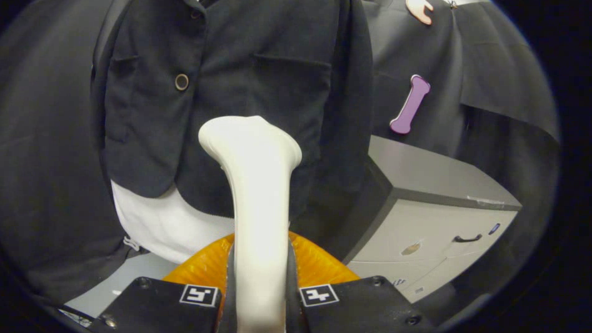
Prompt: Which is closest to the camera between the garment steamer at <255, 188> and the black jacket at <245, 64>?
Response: the garment steamer

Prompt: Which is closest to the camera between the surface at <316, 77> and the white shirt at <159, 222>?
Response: the surface at <316, 77>

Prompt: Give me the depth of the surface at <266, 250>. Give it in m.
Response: around 0.10 m

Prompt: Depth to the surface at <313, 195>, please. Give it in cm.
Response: around 32 cm

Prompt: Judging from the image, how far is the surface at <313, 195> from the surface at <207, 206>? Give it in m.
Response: around 0.16 m

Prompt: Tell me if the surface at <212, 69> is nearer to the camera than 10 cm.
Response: no

